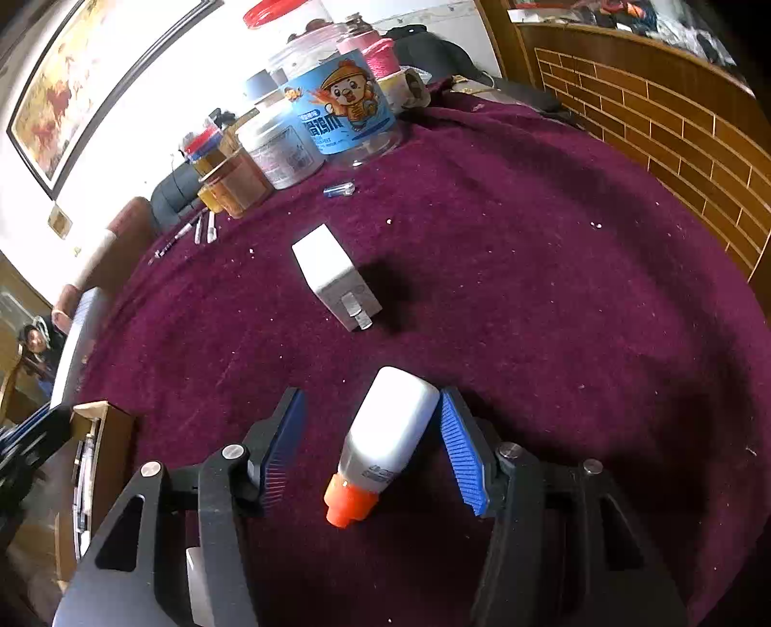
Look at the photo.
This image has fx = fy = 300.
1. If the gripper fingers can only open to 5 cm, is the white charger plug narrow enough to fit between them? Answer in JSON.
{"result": true}
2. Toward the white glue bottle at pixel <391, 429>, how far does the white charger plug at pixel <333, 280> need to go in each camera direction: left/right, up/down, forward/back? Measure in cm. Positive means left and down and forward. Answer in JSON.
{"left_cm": -2, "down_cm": 6, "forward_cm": -3}
